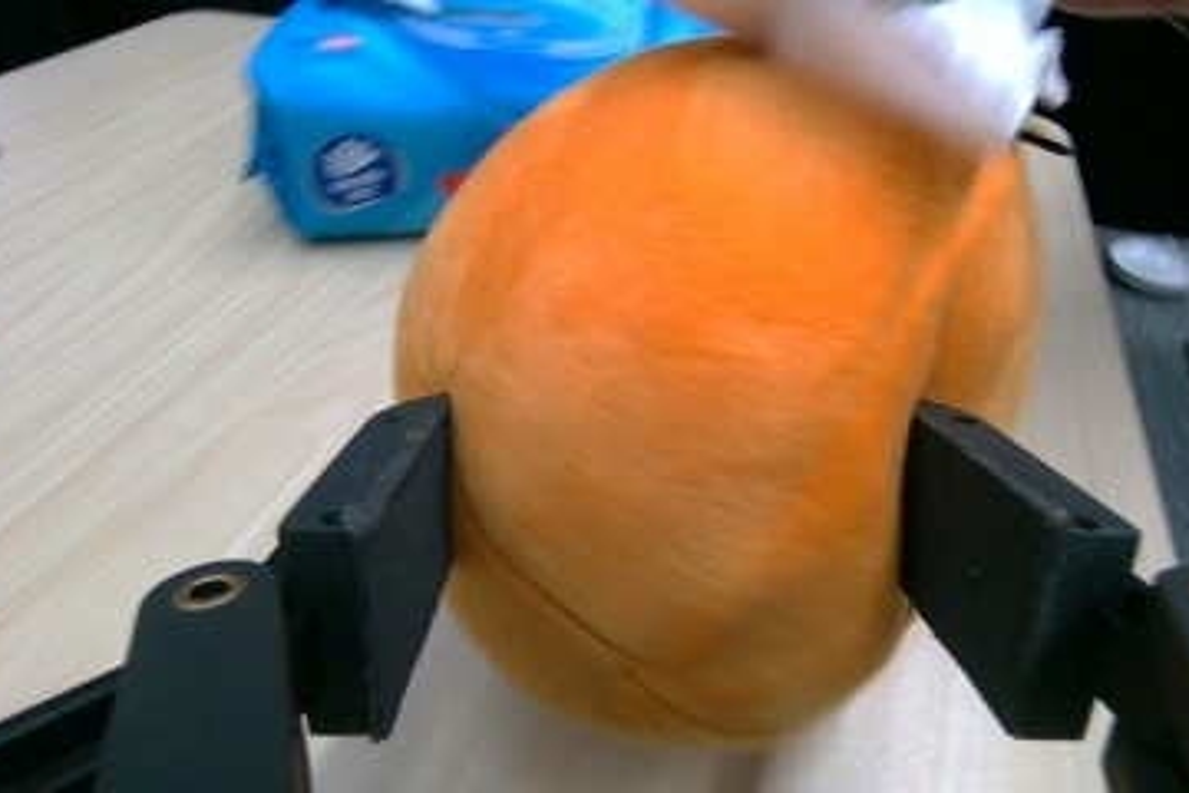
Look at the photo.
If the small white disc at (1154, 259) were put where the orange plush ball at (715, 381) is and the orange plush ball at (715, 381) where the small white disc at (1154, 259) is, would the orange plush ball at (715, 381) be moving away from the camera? yes
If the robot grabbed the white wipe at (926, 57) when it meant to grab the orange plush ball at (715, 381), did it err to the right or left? right
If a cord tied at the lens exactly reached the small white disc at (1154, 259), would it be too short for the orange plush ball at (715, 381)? no
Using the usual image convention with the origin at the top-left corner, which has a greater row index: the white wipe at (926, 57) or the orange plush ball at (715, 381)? the orange plush ball
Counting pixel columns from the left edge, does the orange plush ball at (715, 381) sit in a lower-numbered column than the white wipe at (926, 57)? yes
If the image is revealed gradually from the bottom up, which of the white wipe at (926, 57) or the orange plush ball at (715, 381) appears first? the orange plush ball
